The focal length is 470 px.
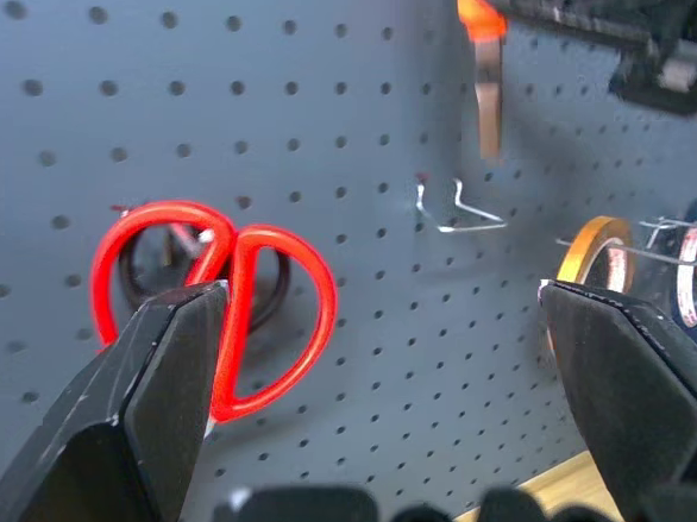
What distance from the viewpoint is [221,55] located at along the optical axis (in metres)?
0.209

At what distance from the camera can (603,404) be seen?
0.083m

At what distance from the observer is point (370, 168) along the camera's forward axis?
0.258 metres

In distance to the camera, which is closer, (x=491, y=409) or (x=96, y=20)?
(x=96, y=20)

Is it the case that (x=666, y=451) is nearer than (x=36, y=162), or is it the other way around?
(x=666, y=451)

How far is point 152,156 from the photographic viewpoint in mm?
207

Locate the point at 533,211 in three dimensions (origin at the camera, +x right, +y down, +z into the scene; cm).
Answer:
(13.0, -3.5, 32.9)

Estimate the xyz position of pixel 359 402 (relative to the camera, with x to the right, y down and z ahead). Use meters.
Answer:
(0.007, 0.093, 0.308)

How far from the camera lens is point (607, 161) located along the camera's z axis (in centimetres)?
35.4

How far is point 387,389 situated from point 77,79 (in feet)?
0.811

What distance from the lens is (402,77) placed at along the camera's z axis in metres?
0.252

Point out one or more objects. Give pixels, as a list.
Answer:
- empty wire hook (454, 207)
- yellow roll (594, 252)

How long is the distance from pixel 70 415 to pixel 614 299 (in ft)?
0.296

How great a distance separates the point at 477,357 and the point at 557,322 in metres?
0.259

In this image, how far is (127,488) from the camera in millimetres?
64

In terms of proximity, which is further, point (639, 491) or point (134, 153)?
point (134, 153)

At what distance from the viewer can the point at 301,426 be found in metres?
0.290

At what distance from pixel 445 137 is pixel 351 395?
0.561 ft
